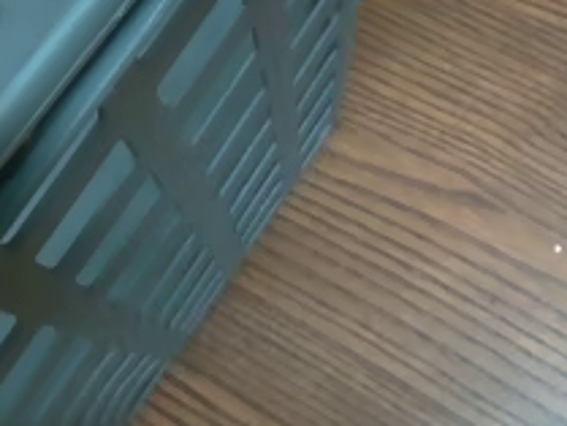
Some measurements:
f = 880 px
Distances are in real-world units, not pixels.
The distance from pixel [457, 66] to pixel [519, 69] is 0.026 meters.
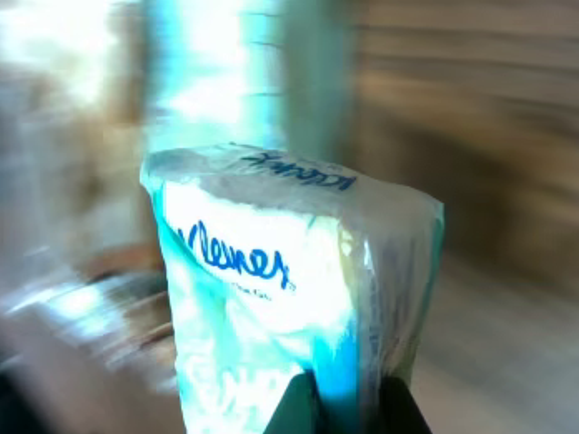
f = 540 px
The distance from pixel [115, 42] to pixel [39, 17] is 0.029 meters.
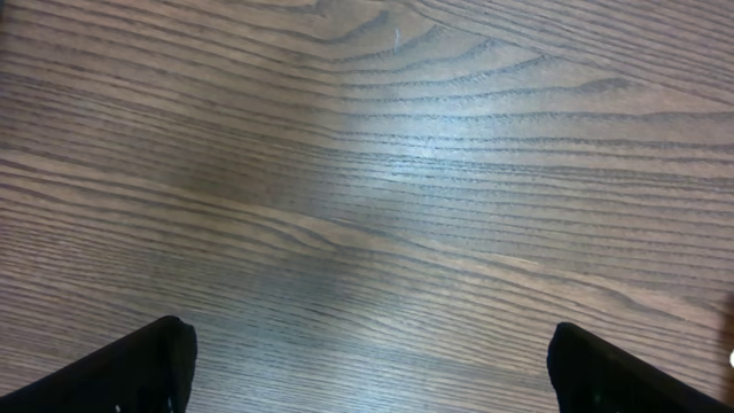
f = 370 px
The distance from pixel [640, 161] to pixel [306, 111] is 0.204 meters.
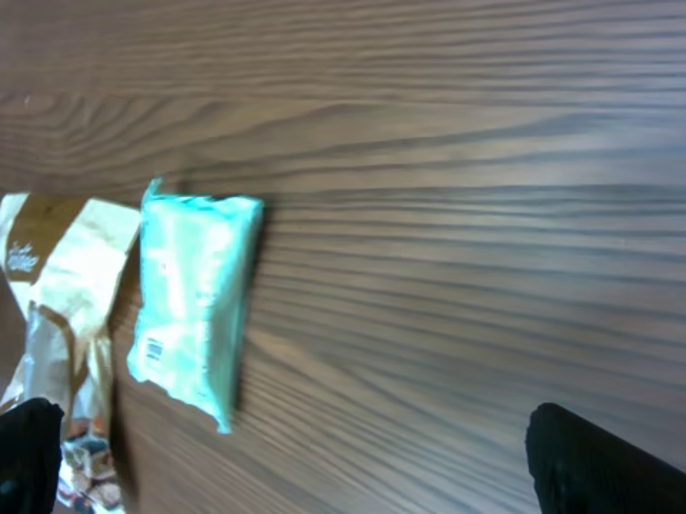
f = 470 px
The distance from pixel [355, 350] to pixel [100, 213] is 0.190 meters.
